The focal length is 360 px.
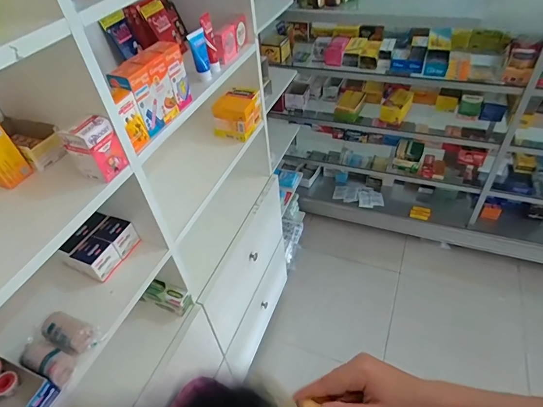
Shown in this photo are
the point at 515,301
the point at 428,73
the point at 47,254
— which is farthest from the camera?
the point at 515,301

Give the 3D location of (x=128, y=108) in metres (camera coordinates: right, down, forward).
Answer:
(-0.224, -0.149, 0.561)

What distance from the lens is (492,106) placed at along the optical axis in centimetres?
141.6

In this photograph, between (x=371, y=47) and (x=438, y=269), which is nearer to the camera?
(x=371, y=47)

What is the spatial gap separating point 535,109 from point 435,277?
79.6 centimetres

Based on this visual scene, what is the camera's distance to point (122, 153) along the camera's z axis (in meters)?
0.559

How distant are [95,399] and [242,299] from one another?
1.602 feet

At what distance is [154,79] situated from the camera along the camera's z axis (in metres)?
0.598

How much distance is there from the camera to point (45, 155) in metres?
0.584

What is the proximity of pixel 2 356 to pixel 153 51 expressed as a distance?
53.8cm

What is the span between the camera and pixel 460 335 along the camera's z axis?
1.619m

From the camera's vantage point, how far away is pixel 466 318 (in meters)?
1.618

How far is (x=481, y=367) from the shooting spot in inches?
62.48

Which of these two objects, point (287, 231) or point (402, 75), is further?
point (287, 231)

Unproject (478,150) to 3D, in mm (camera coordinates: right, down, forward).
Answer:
(883, -225, 1529)

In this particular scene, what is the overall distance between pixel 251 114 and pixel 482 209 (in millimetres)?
1208

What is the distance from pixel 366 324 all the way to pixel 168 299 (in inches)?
44.34

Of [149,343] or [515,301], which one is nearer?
[149,343]

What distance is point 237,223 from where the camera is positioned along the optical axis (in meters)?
1.061

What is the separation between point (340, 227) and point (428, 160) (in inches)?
20.93

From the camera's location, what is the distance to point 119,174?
0.566 m

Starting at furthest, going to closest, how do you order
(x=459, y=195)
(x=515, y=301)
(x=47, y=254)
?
(x=459, y=195) → (x=515, y=301) → (x=47, y=254)

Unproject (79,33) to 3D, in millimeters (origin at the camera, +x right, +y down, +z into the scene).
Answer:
(-238, -210, 444)
